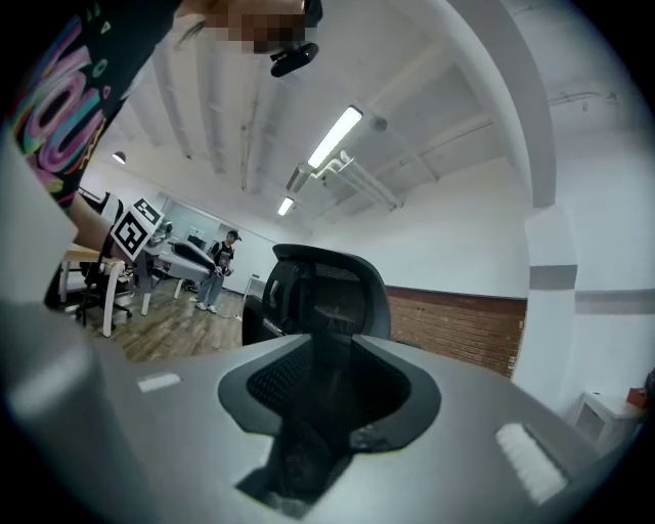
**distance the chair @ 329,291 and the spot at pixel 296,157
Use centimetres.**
Best guess: 308.2cm.

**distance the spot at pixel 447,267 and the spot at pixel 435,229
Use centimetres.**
Best guess: 50.4cm.

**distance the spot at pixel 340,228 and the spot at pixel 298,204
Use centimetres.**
Best guess: 119.1cm.

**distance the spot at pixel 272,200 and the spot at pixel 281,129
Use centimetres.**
Best guess: 267.8cm.

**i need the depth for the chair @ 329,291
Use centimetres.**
27.3cm or so.

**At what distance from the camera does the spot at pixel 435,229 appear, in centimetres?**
I'd say 161.4cm.

